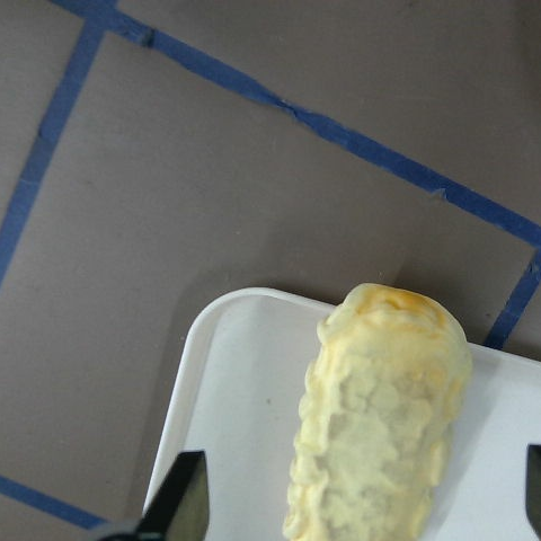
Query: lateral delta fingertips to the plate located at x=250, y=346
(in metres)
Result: The side offset from the fingertips to the plate located at x=250, y=346 works out to 0.048 metres to the left.
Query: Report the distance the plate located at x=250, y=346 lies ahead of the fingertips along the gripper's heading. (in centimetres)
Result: The plate located at x=250, y=346 lies ahead of the gripper tips, along the gripper axis, by 9.8 centimetres.
